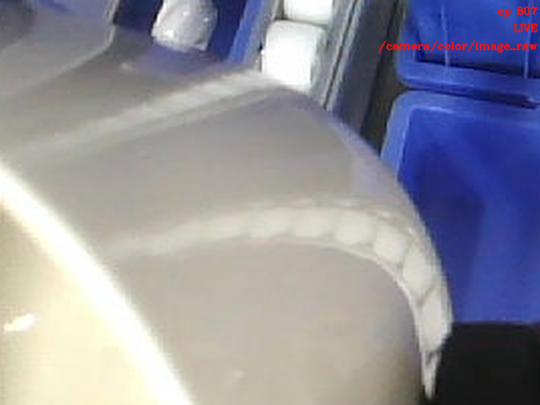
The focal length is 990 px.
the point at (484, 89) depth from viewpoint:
79.5 cm.
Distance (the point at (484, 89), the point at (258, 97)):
70.7 cm.
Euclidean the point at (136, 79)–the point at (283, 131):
1.7 cm.
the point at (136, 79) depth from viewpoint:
10.0 cm.
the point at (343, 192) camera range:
10.7 cm.
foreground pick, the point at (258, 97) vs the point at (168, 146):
The point at (168, 146).
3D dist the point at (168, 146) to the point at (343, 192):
2.5 cm.
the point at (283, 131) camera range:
10.8 cm.
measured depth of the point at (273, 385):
8.1 cm.
